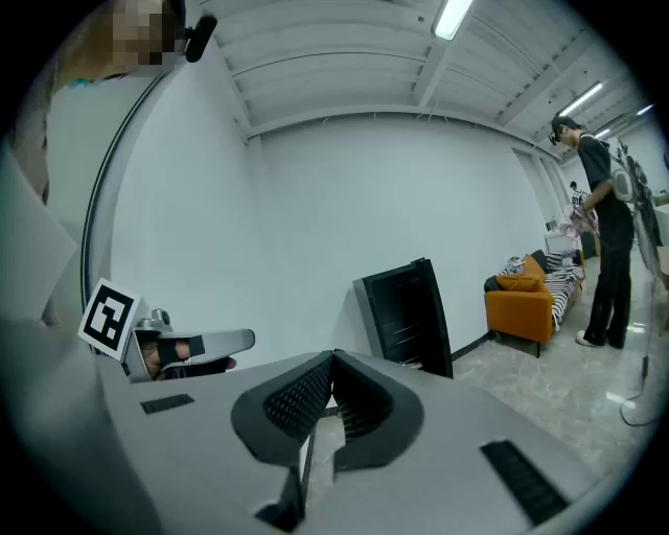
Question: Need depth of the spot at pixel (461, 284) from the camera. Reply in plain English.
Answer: The spot at pixel (461, 284) sits about 1.22 m away.

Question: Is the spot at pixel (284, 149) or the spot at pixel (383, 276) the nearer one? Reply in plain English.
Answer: I'd say the spot at pixel (383, 276).

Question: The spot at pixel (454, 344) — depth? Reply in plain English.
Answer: Estimated at 1.18 m.

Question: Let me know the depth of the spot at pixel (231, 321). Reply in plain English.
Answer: Maybe 0.64 m.

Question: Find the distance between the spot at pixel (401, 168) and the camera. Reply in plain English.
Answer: Roughly 1.29 m.

